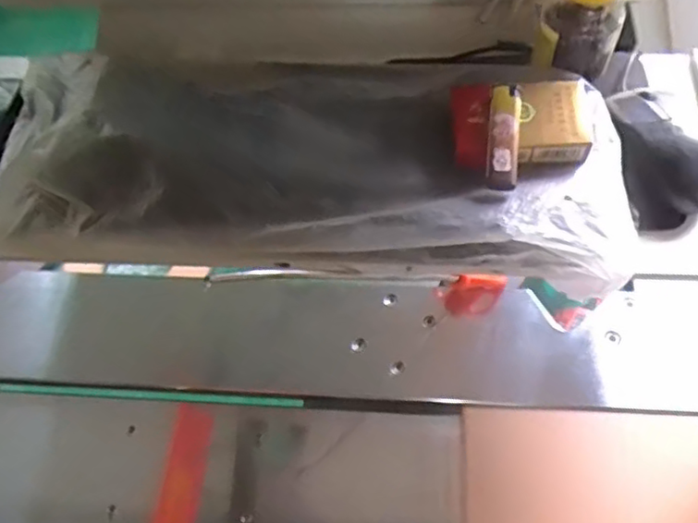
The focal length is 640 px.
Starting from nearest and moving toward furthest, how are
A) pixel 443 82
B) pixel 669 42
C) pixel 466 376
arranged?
pixel 443 82 → pixel 466 376 → pixel 669 42

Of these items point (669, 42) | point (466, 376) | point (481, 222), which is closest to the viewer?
point (481, 222)

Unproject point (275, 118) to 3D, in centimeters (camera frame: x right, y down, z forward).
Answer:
(-5.3, -10.4, 46.5)

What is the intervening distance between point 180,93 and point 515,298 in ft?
1.12

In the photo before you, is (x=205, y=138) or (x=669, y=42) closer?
(x=205, y=138)

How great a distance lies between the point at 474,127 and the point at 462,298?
207 mm

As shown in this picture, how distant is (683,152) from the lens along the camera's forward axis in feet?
1.43

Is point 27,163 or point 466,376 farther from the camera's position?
point 466,376

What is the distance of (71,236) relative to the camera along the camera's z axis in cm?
43.9

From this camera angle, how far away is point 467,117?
45.2 cm

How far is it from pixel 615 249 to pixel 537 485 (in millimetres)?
199

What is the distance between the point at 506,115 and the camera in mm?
431

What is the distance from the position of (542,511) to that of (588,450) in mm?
62

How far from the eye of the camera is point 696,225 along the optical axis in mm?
457

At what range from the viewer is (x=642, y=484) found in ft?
1.62

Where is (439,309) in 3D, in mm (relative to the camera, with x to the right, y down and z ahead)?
(86, 45, 608)

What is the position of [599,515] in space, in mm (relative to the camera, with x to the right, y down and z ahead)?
(190, 193, 486)

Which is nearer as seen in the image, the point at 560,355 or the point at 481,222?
the point at 481,222

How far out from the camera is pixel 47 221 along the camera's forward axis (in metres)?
0.46

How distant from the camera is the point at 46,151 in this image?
1.461 feet

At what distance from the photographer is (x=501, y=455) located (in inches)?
19.84

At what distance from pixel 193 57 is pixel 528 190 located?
12.44 inches

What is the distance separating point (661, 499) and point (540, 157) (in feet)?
0.92
